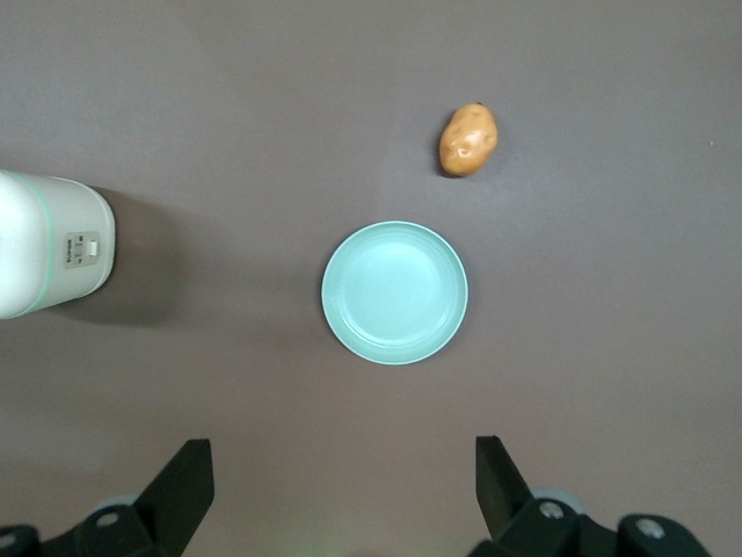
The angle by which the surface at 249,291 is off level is 0°.
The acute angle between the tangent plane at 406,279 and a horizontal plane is 0°.
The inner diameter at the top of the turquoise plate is 18.4 centimetres.
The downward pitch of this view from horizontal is 82°.
